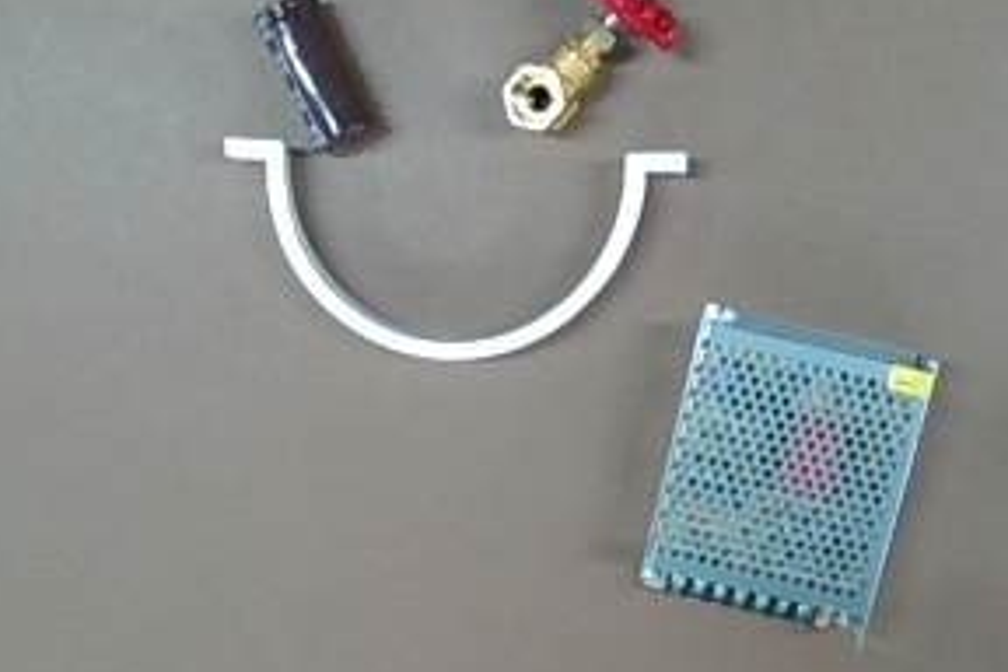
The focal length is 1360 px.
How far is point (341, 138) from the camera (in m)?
0.57
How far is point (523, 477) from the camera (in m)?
0.62
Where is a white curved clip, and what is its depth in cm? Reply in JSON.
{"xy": [645, 166], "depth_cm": 57.6}
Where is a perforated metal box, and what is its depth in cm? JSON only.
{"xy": [803, 421], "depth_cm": 57.8}
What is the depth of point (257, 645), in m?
0.64
